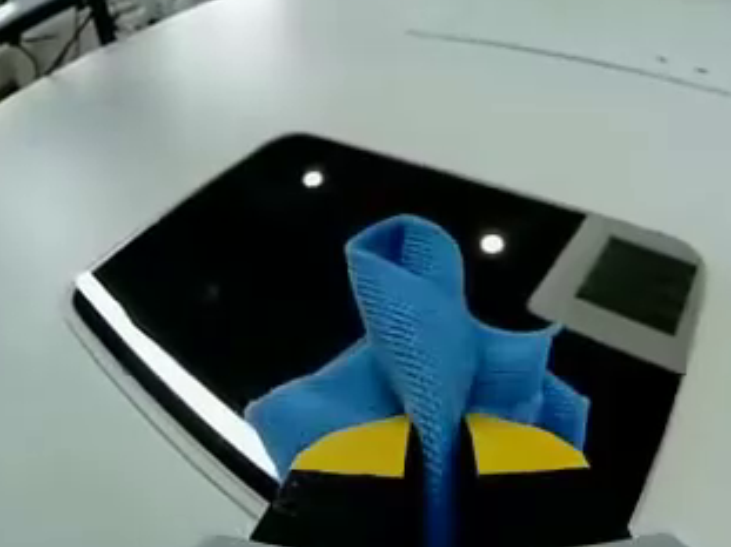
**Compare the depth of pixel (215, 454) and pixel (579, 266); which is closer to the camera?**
Pixel (215, 454).

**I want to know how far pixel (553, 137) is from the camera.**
25.2cm.

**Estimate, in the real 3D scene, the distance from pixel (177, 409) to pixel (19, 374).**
9.1cm.

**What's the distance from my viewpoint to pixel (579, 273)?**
17.0cm.

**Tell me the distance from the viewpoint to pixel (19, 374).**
17.6cm.

